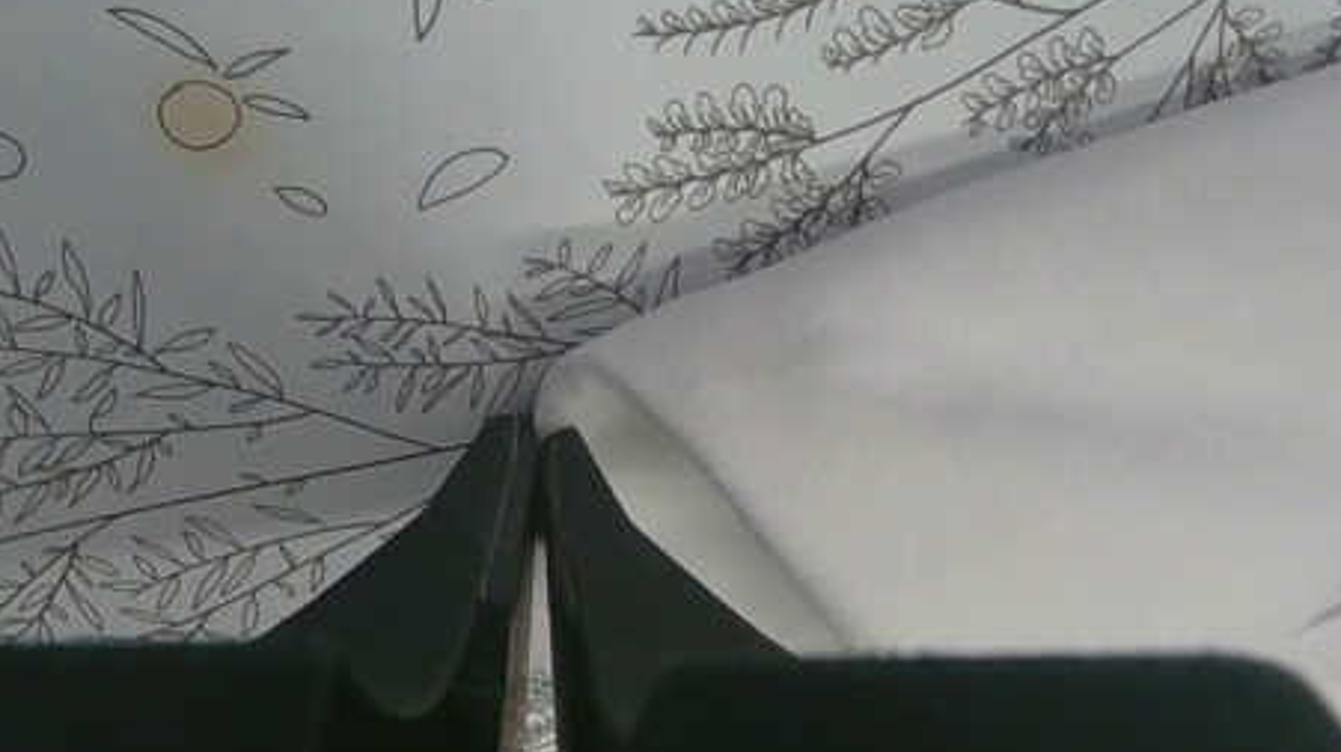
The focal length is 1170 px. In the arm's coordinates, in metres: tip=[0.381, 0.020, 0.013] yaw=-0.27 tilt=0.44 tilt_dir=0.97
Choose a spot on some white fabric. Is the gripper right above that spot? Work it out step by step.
White fabric: pixel (1175, 384)
Where the gripper would land: (528, 435)
Gap right in the image ≈ 0.077 m
Gap up in the image ≈ 0.012 m
Image right, in the arm's axes = (cos(yaw), sin(yaw)) = (cos(-0.27), sin(-0.27)) = (0.964, -0.267)
Image up, in the arm's axes = (-sin(yaw), cos(yaw)) = (0.267, 0.964)
Move = gap right × image right + gap up × image up = 0.077 × (0.964, -0.267) + 0.012 × (0.267, 0.964) = (0.077, -0.009) m
Target = tip + move = (0.381, 0.020) + (0.077, -0.009) = (0.458, 0.011) m
Distance to move = √(0.077² + (-0.009)²) = 0.078 m
Lined up (within 0.02 m)? 0.078 ≥ 0.02, so no
